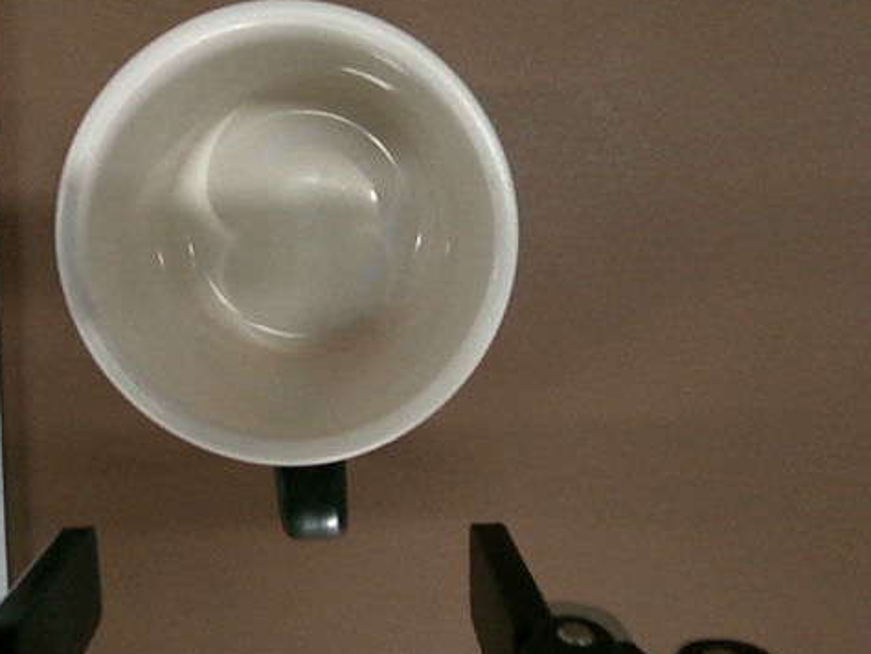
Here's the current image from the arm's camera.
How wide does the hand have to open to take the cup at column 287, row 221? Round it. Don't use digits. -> ten centimetres
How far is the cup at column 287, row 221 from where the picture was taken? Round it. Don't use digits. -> twenty-one centimetres
